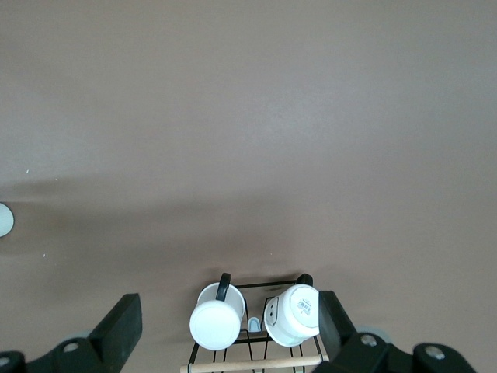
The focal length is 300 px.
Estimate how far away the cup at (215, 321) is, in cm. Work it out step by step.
Actual span ≈ 11.6 cm
Edge pixels: (205, 348), (230, 285)
Span in the image = sqrt((230 - 205)^2 + (348 - 285)^2) = 68 px
Distance = focal length * actual span / span in the image = 300 * 11.6 / 68 = 51.2 cm
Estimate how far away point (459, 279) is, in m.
0.637
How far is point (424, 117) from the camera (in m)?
0.598
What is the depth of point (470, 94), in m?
0.591
